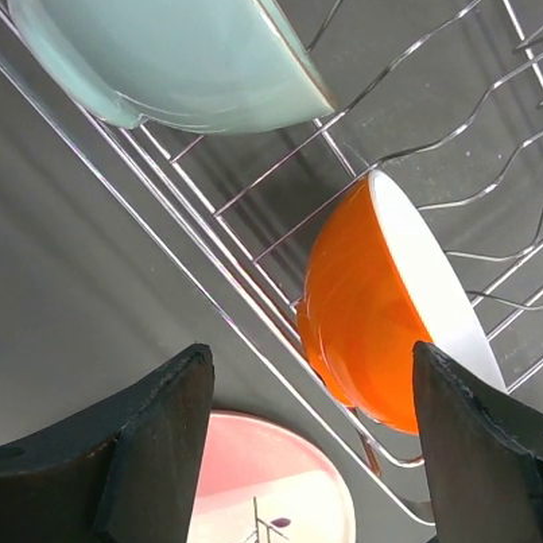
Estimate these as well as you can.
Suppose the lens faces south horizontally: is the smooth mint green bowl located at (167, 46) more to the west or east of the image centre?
east

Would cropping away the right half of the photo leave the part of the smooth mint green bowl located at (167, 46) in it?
yes

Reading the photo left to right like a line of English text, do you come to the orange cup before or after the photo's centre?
after

